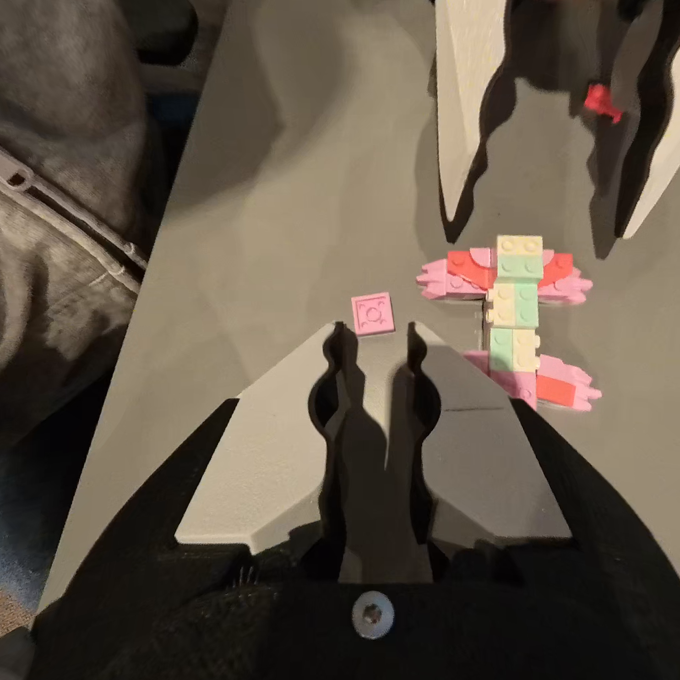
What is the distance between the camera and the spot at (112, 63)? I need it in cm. 19.0cm or so.
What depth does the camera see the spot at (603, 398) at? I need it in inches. About 5.3in.
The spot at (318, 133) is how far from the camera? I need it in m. I'd say 0.186m.
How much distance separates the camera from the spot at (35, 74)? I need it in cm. 16.4cm.
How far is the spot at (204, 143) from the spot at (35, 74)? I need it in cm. Approximately 6.2cm.
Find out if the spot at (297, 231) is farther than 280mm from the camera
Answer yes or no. no
